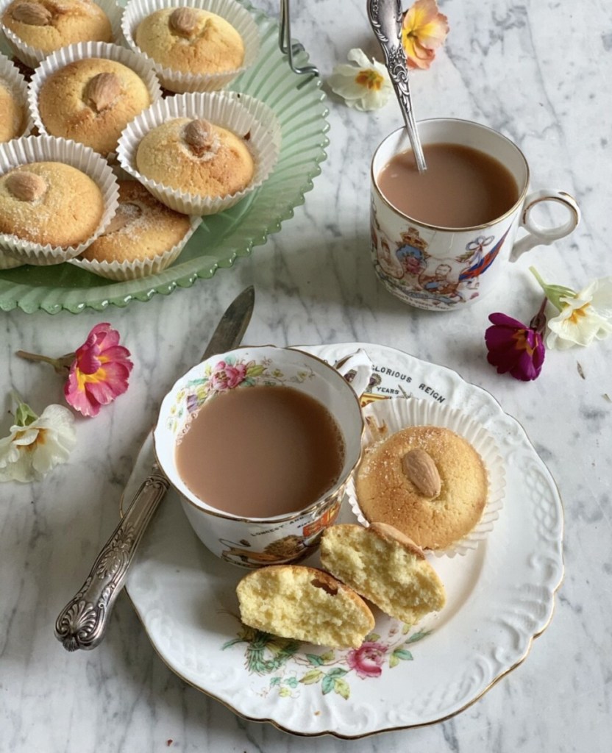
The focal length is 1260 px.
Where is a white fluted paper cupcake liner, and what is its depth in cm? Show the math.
Pixel: (216, 115)
Edge pixels: (120, 159), (279, 128)
Apparent size = sqrt((279 - 120)**2 + (159 - 128)**2) = 162 px
Actual size ~ 8.3 cm
Distance from the camera = focal length * actual size / apparent size = 1260 * 8.3 / 162 = 64.6 cm
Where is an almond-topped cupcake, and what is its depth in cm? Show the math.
Pixel: (428, 475)
Edge pixels: (363, 410), (488, 534)
Apparent size = sqrt((488 - 363)**2 + (534 - 410)**2) = 176 px
Actual size ~ 7.4 cm
Distance from the camera = focal length * actual size / apparent size = 1260 * 7.4 / 176 = 53.0 cm
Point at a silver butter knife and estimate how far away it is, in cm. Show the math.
Pixel: (136, 518)
Edge pixels: (67, 650), (251, 285)
Apparent size = sqrt((251 - 67)**2 + (650 - 285)**2) = 409 px
Actual size ~ 16.5 cm
Distance from the camera = focal length * actual size / apparent size = 1260 * 16.5 / 409 = 50.8 cm
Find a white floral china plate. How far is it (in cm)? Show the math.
Pixel: (395, 650)
Edge pixels: (165, 662), (560, 532)
Apparent size = sqrt((560 - 165)**2 + (662 - 532)**2) = 416 px
Actual size ~ 16.5 cm
Distance from the camera = focal length * actual size / apparent size = 1260 * 16.5 / 416 = 50.0 cm
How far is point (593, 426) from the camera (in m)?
0.584
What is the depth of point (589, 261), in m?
0.643
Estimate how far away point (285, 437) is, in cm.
52.4
